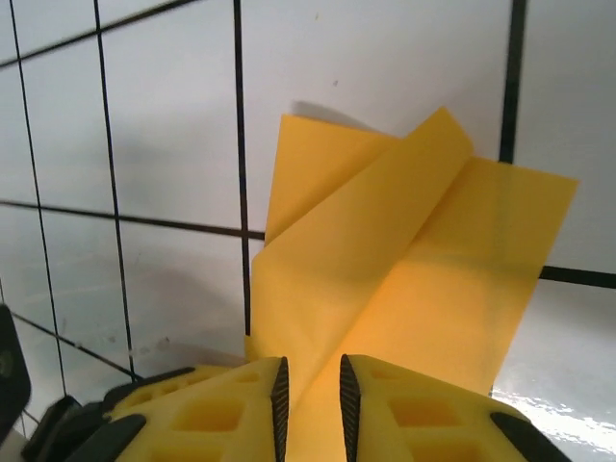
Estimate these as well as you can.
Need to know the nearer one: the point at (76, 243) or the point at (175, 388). The point at (175, 388)
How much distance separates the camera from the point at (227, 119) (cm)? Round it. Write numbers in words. Sixteen centimetres
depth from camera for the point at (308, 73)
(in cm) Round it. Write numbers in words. Fourteen centimetres
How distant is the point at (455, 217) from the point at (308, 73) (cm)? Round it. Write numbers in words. Seven centimetres
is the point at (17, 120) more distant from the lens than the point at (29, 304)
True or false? False
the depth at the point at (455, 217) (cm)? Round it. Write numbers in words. Twelve centimetres
